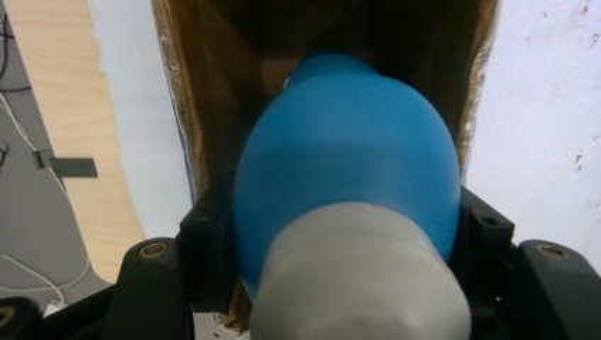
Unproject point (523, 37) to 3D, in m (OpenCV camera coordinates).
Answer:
(0.173, -0.103, 0.237)

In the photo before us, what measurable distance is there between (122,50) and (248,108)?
0.491 feet

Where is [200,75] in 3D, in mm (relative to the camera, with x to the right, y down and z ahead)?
(-37, -35, 115)

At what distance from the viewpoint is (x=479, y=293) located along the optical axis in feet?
0.240

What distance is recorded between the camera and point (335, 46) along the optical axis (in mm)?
245

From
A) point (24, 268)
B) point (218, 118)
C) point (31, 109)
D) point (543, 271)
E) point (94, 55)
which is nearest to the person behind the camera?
point (543, 271)

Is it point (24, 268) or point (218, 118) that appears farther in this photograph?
point (24, 268)

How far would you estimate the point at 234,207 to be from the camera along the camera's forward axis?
0.080 metres

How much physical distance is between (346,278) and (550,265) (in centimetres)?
4.5

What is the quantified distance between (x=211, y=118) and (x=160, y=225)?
0.246 m

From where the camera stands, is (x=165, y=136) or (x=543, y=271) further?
(x=165, y=136)

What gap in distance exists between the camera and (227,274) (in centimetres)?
7.6

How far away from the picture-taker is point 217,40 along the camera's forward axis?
0.138 metres

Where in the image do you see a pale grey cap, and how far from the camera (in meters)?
(359, 276), 0.048 meters

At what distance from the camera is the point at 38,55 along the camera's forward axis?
27.3cm

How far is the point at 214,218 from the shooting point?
7.2cm

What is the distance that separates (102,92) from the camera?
0.919ft

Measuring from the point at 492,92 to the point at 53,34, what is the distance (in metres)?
0.377
